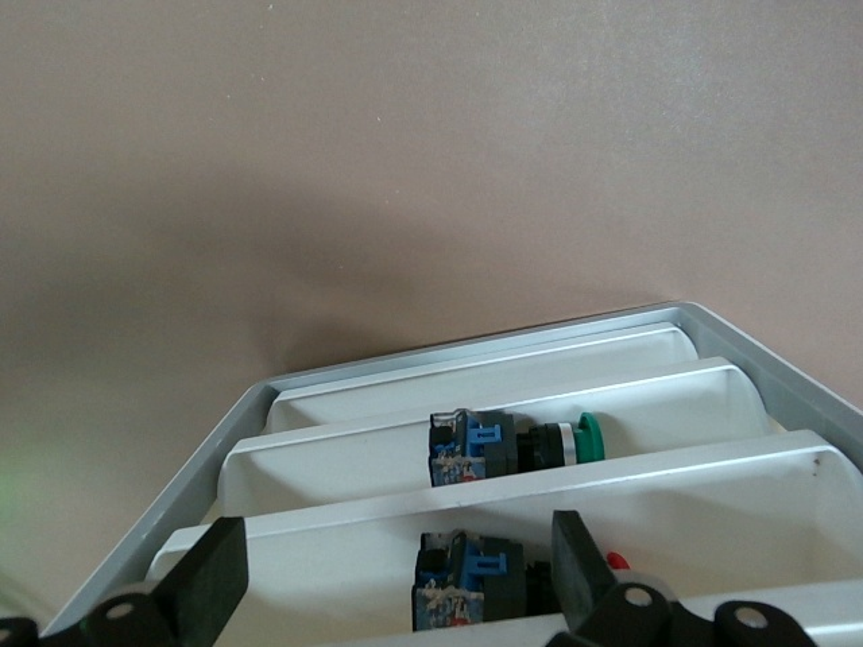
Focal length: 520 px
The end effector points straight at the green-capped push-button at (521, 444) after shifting forty-eight millimetres to the right and six millimetres up.
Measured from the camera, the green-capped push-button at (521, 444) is two hundred thirty-one millimetres away.
